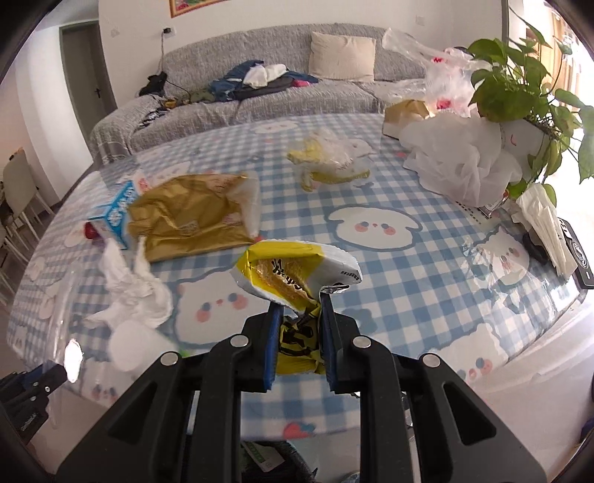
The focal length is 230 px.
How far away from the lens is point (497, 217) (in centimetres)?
25.0

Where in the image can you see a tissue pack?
(546, 227)

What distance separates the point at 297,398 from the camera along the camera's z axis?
0.459 feet

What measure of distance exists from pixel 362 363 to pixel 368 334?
11.4cm

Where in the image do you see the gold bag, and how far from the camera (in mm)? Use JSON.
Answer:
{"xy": [193, 216], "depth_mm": 218}

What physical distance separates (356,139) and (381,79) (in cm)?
133.6

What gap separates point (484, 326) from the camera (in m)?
0.156

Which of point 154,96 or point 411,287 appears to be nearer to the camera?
point 411,287

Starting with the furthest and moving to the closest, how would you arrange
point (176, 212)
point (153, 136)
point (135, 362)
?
point (153, 136) → point (176, 212) → point (135, 362)

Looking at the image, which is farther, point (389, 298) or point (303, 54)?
point (303, 54)

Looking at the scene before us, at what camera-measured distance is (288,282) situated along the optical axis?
0.103 metres

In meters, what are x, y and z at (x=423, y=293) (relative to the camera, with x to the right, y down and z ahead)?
(0.113, 0.048, 0.190)

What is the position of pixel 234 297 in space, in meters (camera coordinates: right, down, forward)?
(-0.063, 0.051, 0.200)

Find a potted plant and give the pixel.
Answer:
(520, 82)

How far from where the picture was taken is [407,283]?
19.9 cm

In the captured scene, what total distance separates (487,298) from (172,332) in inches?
12.29

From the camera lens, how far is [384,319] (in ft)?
0.584

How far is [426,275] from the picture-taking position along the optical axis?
20.2 centimetres

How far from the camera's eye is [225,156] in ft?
1.294

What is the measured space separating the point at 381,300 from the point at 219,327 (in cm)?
14.4
